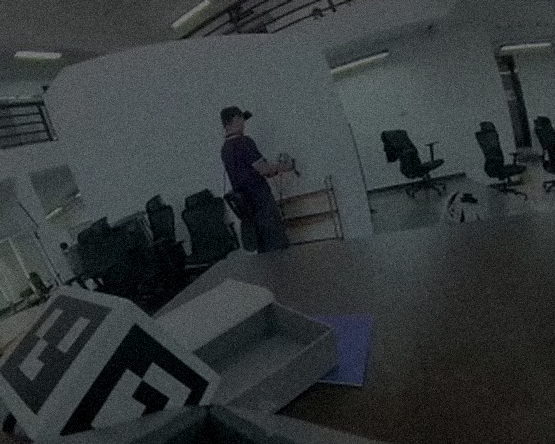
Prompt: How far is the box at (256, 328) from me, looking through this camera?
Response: 0.38 m

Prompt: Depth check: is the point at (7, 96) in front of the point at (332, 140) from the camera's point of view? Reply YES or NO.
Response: NO

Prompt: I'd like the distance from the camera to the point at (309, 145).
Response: 2.66 m

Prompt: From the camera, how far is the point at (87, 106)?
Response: 3.03 m

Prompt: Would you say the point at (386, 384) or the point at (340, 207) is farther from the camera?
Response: the point at (340, 207)

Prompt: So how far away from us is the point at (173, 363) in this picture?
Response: 0.10 m

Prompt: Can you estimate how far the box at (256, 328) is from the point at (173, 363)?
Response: 0.30 m

